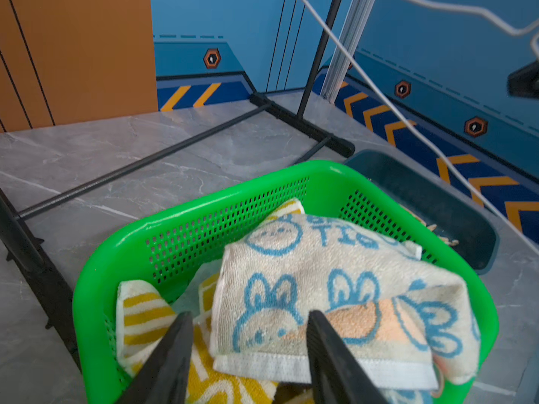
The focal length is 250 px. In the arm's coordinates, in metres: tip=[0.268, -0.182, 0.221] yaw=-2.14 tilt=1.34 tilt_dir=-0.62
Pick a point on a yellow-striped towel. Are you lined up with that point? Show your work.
Yellow-striped towel: at (218, 391)
Going straight down, the gripper lands at: (216, 402)
Error right in the picture ≈ 0.000 m
Error up in the picture ≈ 0.006 m
Picture right, in the arm's axes = (cos(yaw), sin(yaw)) = (cos(-2.14), sin(-2.14)) = (-0.539, -0.842)
Picture up, in the arm's axes = (-sin(yaw), cos(yaw)) = (0.842, -0.539)
Move = error right × picture right + error up × picture up = 0.000 × (-0.539, -0.842) + 0.006 × (0.842, -0.539) = (0.005, -0.003) m
New position = tip + move = (0.268, -0.182) + (0.005, -0.003) = (0.273, -0.185) m
Length of the move = √(0.005² + (-0.003)²) = 0.006 m
Lined up (within 0.02 m)? 0.006 < 0.02, so yes
